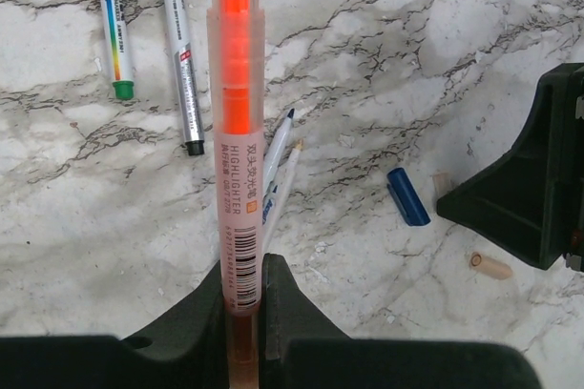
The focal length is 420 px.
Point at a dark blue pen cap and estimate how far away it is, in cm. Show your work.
Position in the image: (403, 193)
Endpoints: (391, 170), (420, 225)
Size in the image = sqrt((420 - 391)^2 + (225 - 170)^2) = 62 px
Actual size: about 4.1 cm
Distance = focal length * actual size / size in the image = 420 * 4.1 / 62 = 27.8 cm
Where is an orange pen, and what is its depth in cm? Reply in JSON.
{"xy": [235, 13], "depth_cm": 6.9}
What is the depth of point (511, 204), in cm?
22.9
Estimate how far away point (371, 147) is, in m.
0.267
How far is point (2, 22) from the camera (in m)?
0.196
